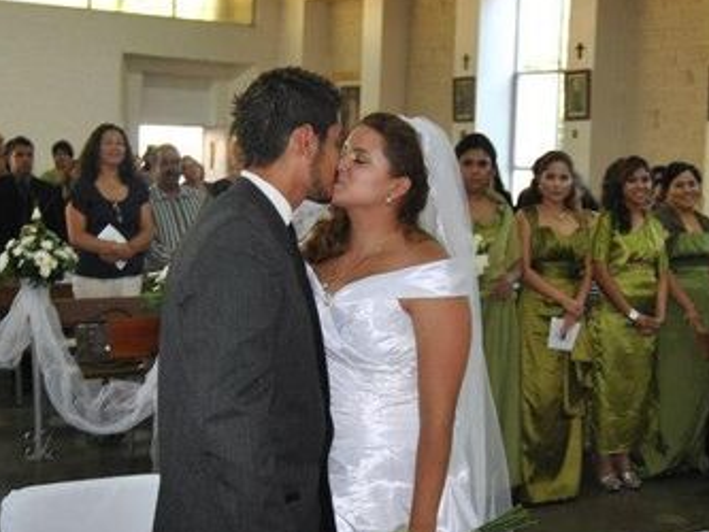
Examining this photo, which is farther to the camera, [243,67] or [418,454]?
[243,67]

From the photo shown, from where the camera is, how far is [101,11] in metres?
19.5

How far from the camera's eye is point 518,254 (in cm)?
629

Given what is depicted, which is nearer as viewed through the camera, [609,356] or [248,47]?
[609,356]

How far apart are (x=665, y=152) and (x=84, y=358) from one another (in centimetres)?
962

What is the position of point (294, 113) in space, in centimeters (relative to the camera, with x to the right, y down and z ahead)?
(-11, -28, 244)

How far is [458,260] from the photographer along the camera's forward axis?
3.20 m

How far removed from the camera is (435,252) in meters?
2.87

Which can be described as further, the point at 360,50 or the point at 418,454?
the point at 360,50

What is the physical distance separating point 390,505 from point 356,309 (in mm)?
468

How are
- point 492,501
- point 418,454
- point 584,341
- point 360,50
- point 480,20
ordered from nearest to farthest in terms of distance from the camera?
point 418,454, point 492,501, point 584,341, point 480,20, point 360,50

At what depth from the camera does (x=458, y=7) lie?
56.5 ft

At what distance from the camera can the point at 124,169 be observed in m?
7.64

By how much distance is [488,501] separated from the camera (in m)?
3.35

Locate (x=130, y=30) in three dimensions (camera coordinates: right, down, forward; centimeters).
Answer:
(-333, -350, 1973)

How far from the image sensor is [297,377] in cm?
238

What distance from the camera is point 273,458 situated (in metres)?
2.29

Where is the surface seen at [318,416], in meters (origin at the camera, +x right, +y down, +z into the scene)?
(-0.07, 0.28, 2.43)

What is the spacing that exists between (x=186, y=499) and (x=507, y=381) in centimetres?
415

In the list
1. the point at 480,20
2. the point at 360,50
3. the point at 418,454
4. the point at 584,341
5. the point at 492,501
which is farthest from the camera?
the point at 360,50

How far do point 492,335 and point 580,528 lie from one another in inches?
40.4

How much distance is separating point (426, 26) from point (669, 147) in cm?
507

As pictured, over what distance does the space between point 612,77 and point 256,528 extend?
13610mm
